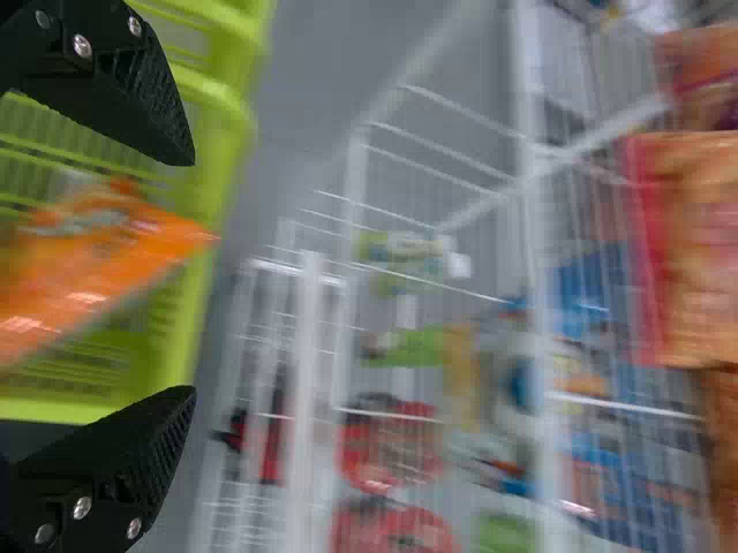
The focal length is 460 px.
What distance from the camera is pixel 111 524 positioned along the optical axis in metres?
0.095

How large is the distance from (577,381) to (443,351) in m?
0.160

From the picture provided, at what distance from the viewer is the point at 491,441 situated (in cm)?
44.2

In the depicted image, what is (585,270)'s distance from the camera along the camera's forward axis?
17.06 inches

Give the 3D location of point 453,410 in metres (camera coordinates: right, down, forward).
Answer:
(0.086, 0.148, 0.490)

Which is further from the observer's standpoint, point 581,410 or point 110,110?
point 581,410

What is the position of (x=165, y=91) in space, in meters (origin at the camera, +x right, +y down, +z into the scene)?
(-0.060, -0.052, 0.129)

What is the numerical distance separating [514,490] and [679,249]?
276 millimetres

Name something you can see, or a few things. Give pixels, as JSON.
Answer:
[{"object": "orange snack bag", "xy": [98, 255]}, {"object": "basket", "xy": [220, 128]}]

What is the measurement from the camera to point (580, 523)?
0.377 metres

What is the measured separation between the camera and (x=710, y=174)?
11.56 inches

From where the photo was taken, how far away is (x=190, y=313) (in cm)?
30.0

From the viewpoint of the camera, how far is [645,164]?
1.079 ft

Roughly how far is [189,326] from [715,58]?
459mm

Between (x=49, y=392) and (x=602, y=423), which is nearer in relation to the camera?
(x=49, y=392)

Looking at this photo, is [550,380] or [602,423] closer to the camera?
[550,380]

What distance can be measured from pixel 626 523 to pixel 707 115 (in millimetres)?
327

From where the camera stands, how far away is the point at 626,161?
1.122 ft
